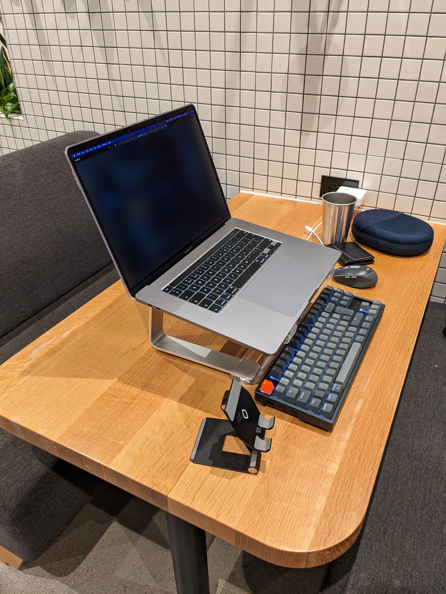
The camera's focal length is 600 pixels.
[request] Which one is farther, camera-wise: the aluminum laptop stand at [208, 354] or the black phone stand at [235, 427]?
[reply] the aluminum laptop stand
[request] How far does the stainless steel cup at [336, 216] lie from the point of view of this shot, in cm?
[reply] 113 cm
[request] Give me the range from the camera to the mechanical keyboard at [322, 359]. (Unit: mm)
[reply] 836 mm
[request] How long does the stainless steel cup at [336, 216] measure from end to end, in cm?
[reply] 10 cm
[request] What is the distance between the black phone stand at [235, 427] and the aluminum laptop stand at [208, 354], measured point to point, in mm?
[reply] 178 mm
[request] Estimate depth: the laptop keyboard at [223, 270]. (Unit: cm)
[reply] 92 cm
